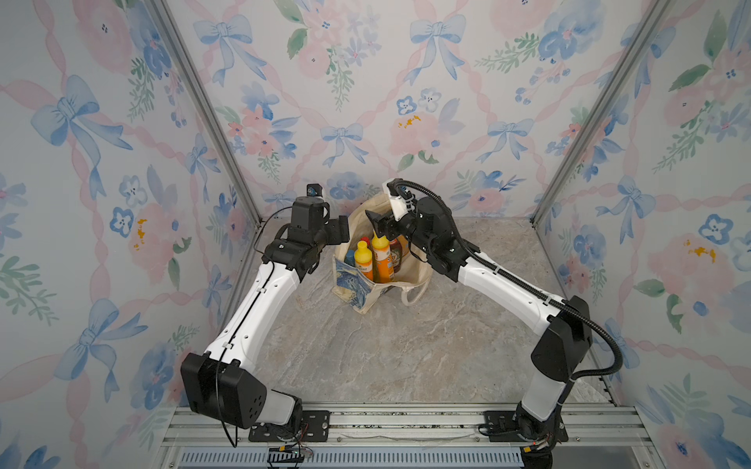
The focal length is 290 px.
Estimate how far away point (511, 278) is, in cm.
53.0
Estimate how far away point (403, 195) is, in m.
0.619
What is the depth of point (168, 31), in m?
0.727
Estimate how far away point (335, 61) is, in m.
0.825
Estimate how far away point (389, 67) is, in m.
0.835
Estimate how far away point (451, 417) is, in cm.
78.5
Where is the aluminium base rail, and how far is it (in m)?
(362, 436), 0.748 m
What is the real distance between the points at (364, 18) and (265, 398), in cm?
89.5
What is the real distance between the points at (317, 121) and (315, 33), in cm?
23.9
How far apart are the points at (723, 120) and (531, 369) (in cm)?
71.2
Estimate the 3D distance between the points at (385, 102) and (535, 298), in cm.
72.3
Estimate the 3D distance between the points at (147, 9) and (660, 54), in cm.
124.6
